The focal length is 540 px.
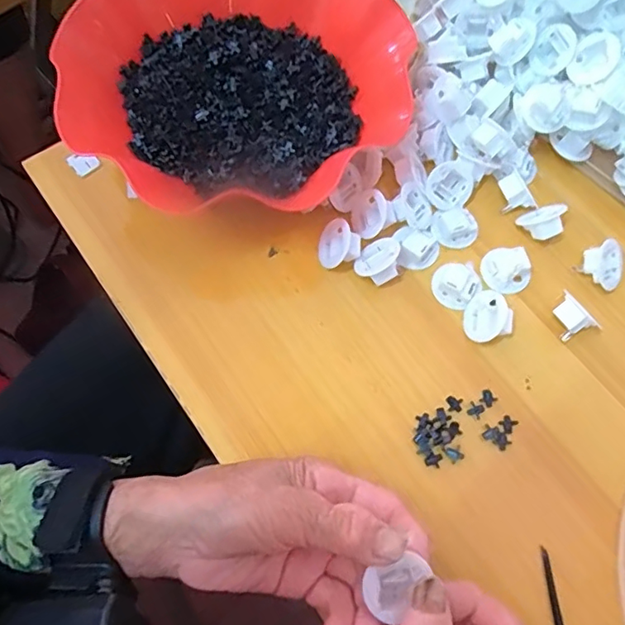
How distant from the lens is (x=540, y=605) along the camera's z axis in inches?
11.52

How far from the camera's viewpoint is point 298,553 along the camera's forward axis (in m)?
0.276

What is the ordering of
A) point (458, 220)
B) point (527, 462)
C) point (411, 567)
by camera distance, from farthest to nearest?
1. point (458, 220)
2. point (527, 462)
3. point (411, 567)

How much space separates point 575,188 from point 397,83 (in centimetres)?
15.2

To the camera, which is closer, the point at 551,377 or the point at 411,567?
the point at 411,567

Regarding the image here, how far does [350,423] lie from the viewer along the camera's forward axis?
331mm

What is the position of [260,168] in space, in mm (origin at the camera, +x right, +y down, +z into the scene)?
(-35, -97, 364)

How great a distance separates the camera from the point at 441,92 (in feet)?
1.197

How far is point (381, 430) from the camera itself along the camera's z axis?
327mm

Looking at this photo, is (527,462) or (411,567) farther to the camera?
(527,462)

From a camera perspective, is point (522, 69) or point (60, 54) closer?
point (60, 54)

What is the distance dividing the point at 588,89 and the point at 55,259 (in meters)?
0.727

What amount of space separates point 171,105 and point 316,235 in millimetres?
130

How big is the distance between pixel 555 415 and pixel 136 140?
1.048ft

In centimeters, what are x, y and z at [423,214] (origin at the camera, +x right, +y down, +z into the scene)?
(7.6, -6.7, 37.2)

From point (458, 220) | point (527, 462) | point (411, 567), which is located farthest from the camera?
point (458, 220)

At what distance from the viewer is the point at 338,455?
0.327m

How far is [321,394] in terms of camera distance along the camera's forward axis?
0.337m

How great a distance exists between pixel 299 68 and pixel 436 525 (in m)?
0.316

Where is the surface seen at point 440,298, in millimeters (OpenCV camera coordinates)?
(83, -9, 354)

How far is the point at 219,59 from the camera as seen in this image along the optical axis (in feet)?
1.239

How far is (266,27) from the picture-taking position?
1.291 feet

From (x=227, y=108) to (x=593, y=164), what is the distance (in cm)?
25.7
